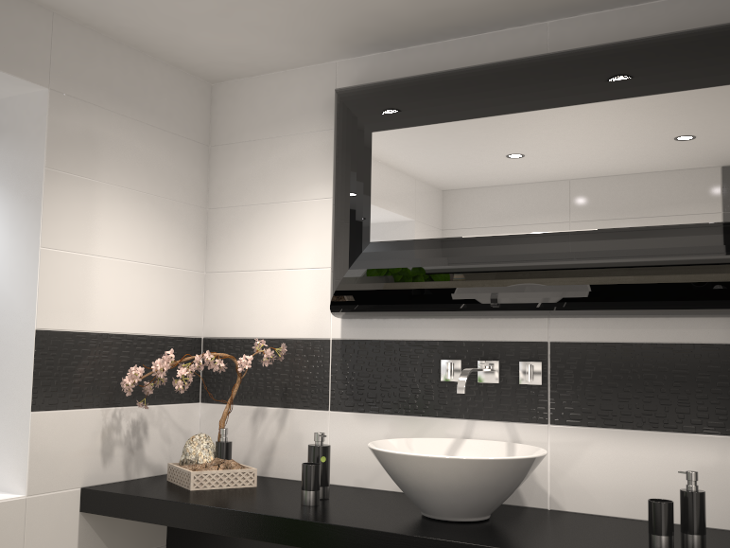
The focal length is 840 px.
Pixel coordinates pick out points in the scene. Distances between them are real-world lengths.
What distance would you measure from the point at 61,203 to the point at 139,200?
0.40 m

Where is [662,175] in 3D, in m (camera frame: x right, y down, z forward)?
(0.87, -0.29, 2.51)

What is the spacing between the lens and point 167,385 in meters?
3.38

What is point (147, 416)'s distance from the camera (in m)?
3.27

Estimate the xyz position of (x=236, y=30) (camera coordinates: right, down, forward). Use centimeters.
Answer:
(-48, -90, 309)

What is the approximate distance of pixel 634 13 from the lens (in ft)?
9.37

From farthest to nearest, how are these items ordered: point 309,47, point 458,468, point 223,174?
point 223,174, point 309,47, point 458,468

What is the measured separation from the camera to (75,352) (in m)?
2.95

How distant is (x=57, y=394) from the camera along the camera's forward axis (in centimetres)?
287

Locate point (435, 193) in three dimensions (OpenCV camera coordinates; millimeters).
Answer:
(236, -271, 2844)

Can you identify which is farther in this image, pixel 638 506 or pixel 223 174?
pixel 223 174

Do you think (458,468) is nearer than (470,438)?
Yes

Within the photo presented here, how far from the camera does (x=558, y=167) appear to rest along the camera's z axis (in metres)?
2.65

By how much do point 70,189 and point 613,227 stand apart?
185cm

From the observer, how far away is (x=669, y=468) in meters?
2.67

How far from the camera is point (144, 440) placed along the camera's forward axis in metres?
3.25

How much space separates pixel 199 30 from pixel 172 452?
167 cm

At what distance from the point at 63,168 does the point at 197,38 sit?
718 millimetres

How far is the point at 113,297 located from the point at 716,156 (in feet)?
6.91

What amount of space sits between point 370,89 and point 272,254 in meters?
0.81

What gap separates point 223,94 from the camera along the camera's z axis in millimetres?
3659

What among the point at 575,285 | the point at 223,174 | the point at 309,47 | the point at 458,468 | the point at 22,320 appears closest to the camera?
the point at 458,468

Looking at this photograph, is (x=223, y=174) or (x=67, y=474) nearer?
(x=67, y=474)
